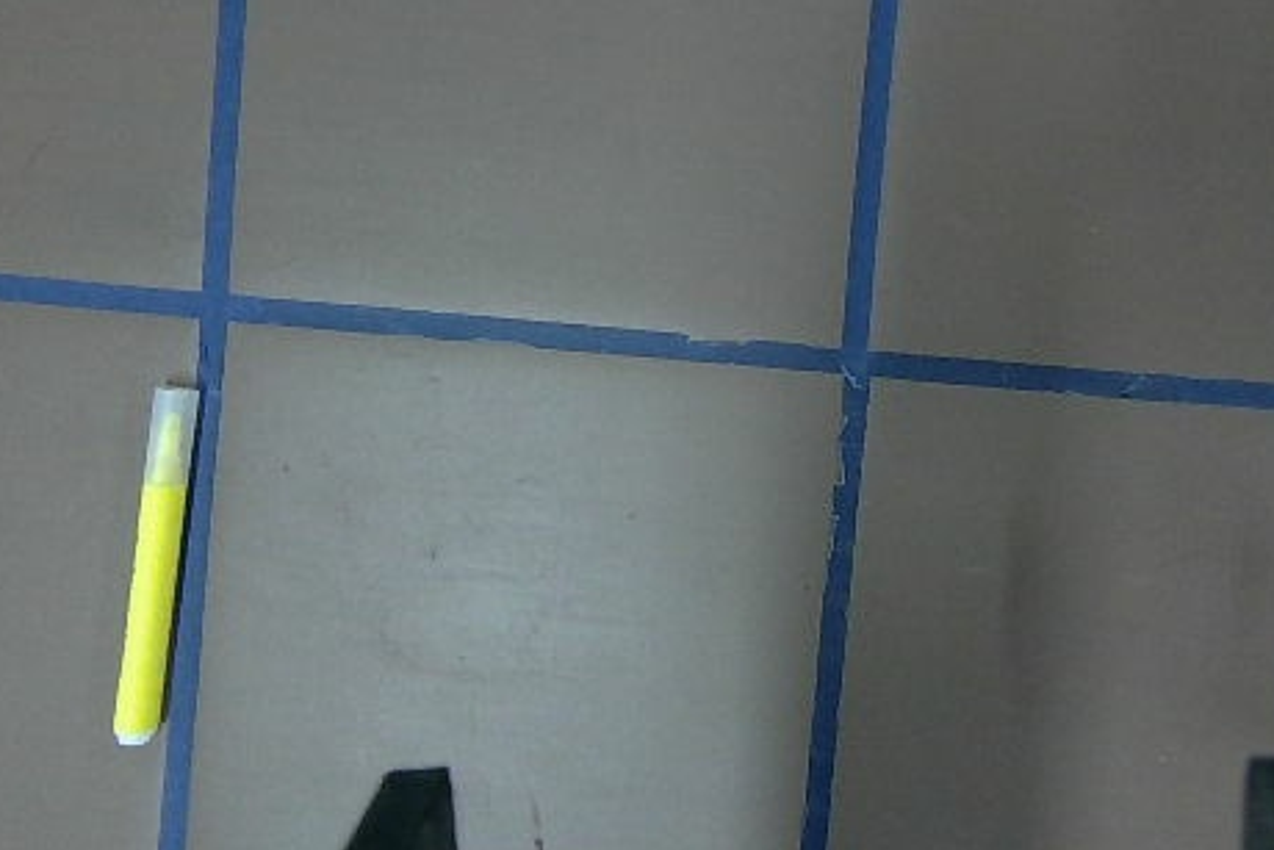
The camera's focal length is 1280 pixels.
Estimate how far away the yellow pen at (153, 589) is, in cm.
47.6
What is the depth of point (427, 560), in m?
0.479
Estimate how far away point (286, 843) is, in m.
0.483
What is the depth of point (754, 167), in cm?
47.4
